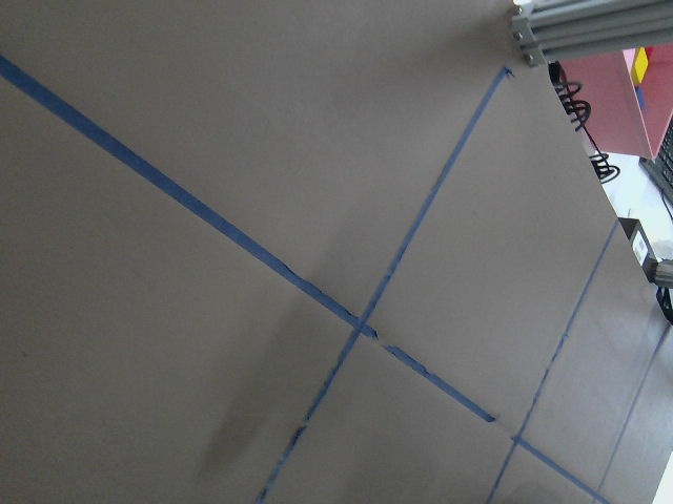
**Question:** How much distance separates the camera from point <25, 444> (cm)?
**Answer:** ~30.9cm

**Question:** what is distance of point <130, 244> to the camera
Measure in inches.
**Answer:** ~13.1in

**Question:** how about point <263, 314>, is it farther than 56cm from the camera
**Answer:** no

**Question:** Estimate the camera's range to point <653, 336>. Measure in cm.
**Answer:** ~100.9cm

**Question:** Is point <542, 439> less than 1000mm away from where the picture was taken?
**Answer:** yes

